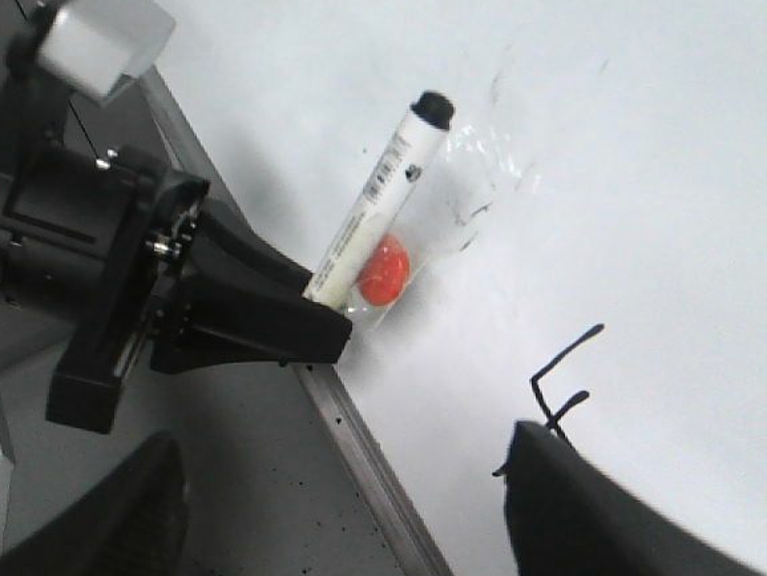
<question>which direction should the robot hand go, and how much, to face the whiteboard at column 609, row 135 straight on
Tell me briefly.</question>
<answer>Move the gripper 9.7 cm right and 4.2 cm up.</answer>
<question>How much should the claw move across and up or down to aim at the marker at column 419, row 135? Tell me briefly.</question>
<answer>Approximately 2.6 cm right and 4.5 cm up.</answer>
